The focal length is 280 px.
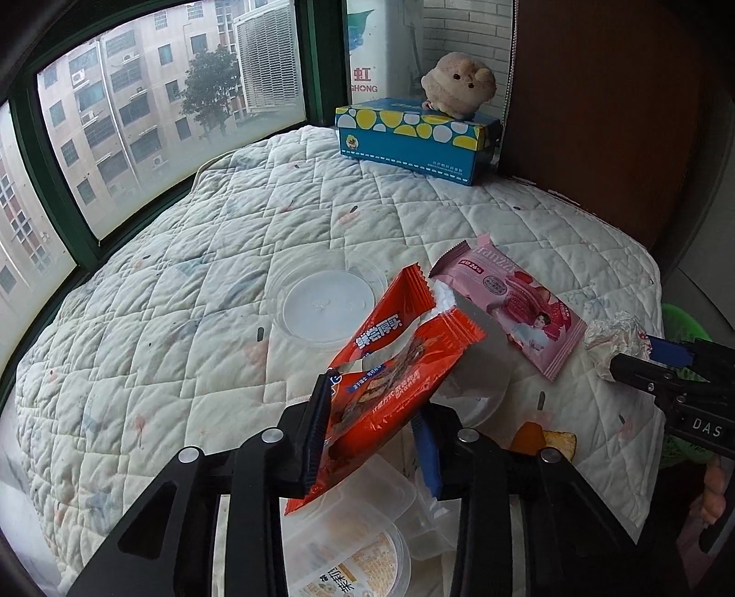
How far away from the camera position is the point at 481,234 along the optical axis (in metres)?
0.275

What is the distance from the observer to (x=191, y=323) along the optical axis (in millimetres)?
224

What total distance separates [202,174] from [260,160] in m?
0.110

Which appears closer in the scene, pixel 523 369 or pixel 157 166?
pixel 523 369

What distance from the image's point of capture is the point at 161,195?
1.290 ft

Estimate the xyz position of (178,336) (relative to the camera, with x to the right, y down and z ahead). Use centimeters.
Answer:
(-17.0, 2.2, 21.6)

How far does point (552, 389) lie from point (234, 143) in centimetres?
66.0

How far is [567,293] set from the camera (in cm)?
22.2

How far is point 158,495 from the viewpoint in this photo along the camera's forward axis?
0.047m

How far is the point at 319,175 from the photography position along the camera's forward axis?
1.250 feet

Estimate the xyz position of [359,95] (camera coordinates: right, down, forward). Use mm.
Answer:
(-22, -712, 726)

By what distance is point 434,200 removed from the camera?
1.061 feet

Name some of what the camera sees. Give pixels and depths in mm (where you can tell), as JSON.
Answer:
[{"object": "clear lid", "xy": [317, 307]}, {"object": "orange-red snack wrapper", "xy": [408, 352]}, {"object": "ball", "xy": [613, 330]}, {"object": "quilted table", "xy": [184, 322], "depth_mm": 225}]

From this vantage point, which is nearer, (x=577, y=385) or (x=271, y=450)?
(x=271, y=450)

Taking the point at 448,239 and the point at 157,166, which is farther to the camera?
the point at 157,166

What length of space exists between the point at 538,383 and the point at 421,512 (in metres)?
0.120

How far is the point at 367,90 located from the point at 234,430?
96.4 cm

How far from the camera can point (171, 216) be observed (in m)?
0.357
